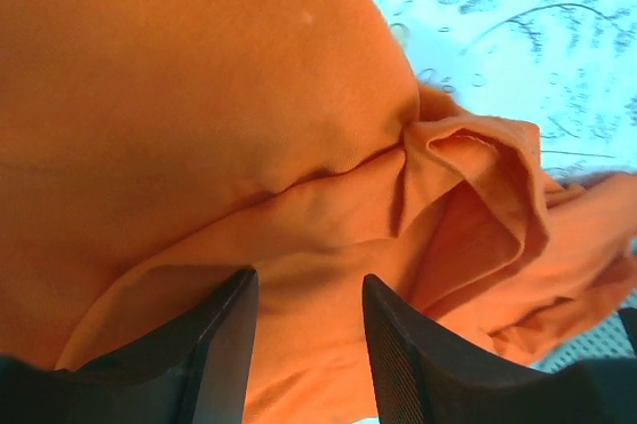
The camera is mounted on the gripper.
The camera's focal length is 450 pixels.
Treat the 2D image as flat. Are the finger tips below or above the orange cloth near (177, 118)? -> Below
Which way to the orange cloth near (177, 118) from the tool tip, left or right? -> Left
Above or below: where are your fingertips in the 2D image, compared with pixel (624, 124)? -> Below
